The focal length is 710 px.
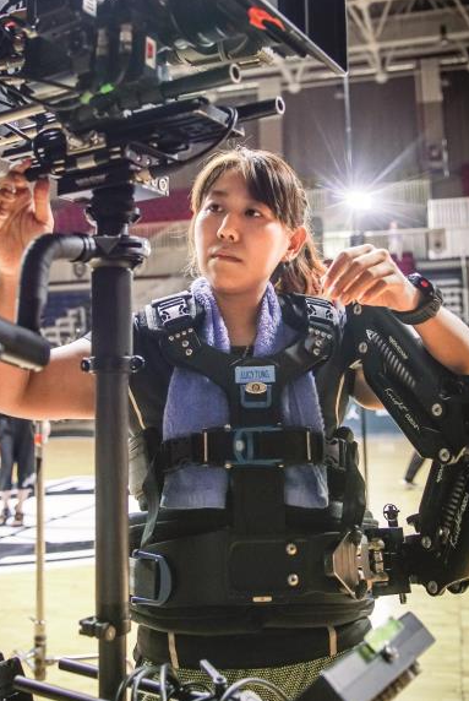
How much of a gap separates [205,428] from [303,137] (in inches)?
547

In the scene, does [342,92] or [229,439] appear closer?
[229,439]

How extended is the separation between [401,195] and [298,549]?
13846 mm

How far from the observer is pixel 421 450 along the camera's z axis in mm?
1129

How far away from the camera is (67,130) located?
85 centimetres

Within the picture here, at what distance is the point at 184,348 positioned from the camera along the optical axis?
1.19 m

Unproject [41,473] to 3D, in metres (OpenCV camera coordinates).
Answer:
(-0.86, 0.55, 3.12)

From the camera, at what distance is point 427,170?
1395cm

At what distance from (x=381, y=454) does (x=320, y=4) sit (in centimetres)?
970

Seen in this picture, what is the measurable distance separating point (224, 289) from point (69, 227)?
13.8m

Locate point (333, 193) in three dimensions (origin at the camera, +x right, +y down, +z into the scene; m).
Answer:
(1.95, -3.11, 14.04)

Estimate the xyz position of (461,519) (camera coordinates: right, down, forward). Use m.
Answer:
(0.35, 0.26, 1.11)

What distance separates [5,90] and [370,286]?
57cm

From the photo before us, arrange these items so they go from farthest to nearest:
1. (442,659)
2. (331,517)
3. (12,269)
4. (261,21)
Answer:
(442,659) > (331,517) > (12,269) > (261,21)

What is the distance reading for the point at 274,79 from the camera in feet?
45.4

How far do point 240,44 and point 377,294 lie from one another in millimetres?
401

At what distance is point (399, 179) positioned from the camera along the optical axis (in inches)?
551

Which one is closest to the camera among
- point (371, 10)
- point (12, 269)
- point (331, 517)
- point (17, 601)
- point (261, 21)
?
point (261, 21)

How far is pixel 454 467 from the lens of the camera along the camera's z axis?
3.77ft

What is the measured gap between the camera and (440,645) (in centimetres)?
339

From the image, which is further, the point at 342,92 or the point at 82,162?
the point at 342,92

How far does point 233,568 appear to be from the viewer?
3.57ft

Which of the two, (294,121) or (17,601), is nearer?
(17,601)
